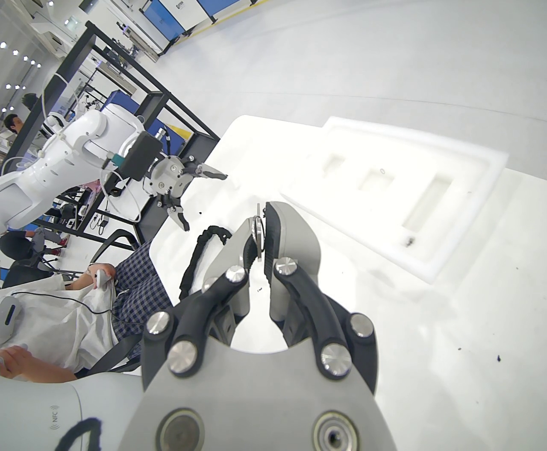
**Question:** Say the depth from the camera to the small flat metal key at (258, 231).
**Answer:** 4.4 inches

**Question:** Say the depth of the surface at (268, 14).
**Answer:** 95.3 inches

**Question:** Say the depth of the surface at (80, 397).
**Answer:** 12.7 inches

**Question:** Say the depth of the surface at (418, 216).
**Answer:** 11.4 inches

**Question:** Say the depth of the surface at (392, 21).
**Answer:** 50.0 inches

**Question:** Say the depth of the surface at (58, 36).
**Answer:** 139.5 inches

